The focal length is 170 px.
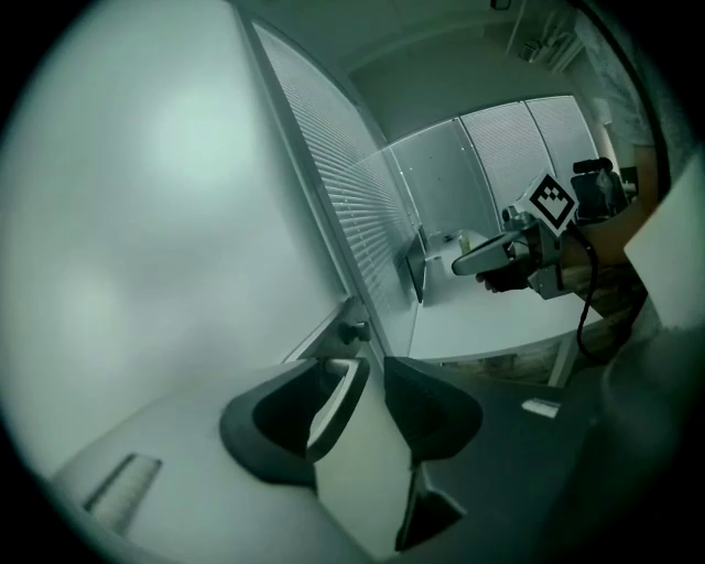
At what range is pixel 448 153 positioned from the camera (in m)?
1.730

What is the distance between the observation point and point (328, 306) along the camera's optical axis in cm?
25.9

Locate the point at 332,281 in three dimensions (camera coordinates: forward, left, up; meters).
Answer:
(0.280, 0.036, -0.004)

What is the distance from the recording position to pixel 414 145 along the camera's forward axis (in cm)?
186.4

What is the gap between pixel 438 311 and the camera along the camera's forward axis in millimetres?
603

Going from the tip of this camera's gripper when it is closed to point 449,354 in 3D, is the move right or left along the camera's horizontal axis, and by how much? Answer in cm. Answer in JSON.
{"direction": "right", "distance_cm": 25.7}

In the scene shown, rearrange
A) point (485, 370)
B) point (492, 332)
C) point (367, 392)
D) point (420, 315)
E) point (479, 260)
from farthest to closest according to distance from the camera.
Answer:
point (485, 370)
point (420, 315)
point (492, 332)
point (367, 392)
point (479, 260)

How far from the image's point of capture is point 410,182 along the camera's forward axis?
2.105 meters

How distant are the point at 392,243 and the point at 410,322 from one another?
13.02 inches

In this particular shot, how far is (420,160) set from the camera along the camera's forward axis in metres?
1.920

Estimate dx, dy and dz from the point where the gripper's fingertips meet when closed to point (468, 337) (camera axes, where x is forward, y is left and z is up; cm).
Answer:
(30.5, -32.9, -11.8)

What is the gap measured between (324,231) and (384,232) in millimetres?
418

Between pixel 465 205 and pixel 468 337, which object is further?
pixel 465 205

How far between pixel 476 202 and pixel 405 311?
2.266m

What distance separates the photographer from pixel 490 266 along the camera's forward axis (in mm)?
176

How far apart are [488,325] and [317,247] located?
52.8 centimetres

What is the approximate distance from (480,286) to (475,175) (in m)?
2.082

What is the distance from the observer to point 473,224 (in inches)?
77.22

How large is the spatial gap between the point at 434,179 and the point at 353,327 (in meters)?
2.512

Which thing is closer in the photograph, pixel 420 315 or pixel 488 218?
pixel 420 315

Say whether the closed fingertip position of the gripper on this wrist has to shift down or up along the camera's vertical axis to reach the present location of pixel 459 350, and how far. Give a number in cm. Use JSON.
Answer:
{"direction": "down", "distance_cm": 14.4}

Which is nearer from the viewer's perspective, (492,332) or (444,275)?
(492,332)

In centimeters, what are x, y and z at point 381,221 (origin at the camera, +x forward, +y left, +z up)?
(63.2, -11.1, 22.8)

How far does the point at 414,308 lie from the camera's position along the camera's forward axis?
0.665 metres

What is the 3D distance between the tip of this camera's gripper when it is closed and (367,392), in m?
0.245

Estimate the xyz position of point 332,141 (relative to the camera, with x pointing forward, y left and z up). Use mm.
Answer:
(424, 66, 427)

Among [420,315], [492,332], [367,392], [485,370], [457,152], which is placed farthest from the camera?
[457,152]
